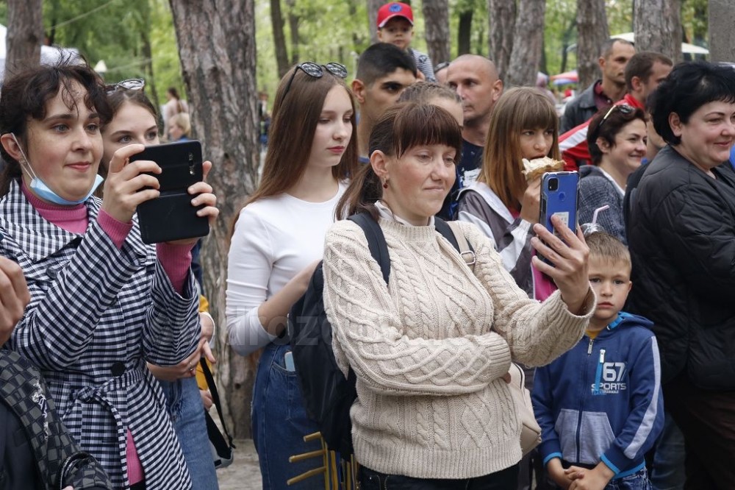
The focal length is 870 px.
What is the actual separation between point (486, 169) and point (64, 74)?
90.5 inches

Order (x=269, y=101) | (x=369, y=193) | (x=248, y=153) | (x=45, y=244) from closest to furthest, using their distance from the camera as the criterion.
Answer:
(x=45, y=244)
(x=369, y=193)
(x=248, y=153)
(x=269, y=101)

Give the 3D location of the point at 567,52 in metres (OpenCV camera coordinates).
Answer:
(12.32, -11.87, 53.78)

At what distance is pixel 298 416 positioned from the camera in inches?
145

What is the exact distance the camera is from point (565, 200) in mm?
2848

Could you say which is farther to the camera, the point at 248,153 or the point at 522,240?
the point at 248,153

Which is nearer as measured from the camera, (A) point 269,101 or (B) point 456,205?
(B) point 456,205

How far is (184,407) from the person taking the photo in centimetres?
359

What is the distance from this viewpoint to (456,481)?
9.85 ft

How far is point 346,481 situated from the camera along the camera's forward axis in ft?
12.0

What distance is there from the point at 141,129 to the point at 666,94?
2.84m

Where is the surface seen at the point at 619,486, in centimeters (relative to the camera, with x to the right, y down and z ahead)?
(122, 117, 423)

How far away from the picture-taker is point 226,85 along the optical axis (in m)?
6.23

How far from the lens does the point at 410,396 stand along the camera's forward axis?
3.00 m

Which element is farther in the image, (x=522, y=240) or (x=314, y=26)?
(x=314, y=26)

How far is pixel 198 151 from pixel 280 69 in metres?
22.7

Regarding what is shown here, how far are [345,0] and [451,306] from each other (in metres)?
28.2

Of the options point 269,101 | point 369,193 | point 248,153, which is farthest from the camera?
point 269,101

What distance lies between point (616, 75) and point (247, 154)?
4.42 m

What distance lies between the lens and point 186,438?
3.54m

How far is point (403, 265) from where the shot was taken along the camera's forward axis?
3104 mm

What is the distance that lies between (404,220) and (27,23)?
8482 mm

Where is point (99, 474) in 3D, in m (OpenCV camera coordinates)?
(-0.75, 0.64, 2.44)
